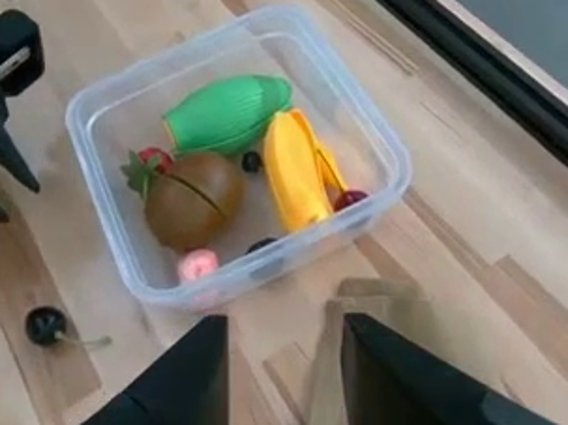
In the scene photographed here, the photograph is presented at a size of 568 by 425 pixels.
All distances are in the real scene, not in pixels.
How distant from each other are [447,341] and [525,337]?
0.044m

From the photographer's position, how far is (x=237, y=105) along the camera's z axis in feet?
1.308

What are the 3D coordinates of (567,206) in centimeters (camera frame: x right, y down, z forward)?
(17.3, -0.3, 38.9)

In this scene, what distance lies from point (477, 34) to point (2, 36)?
1.049ft

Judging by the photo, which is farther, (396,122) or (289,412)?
(396,122)

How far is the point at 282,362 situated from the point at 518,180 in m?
0.190

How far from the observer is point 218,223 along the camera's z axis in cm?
36.8

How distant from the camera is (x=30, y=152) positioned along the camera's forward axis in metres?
0.454

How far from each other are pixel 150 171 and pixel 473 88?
0.759 feet

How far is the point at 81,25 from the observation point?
0.518 meters

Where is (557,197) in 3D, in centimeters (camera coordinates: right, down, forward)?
(17.0, -0.9, 39.3)

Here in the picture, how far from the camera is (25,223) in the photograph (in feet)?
1.385

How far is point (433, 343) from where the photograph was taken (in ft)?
1.146

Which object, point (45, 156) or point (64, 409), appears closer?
point (64, 409)

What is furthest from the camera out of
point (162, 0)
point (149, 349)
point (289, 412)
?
point (162, 0)

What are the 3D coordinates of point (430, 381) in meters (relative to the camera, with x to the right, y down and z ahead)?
(0.019, 0.022, 0.078)

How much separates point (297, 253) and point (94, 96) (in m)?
0.167

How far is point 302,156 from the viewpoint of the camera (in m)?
0.384

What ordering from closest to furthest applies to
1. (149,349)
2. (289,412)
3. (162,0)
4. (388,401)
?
1. (388,401)
2. (289,412)
3. (149,349)
4. (162,0)

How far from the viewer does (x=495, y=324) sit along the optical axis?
0.355m

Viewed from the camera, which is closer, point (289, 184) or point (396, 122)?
point (289, 184)

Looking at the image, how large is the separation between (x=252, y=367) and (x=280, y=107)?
171 mm

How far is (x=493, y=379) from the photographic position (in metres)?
0.336
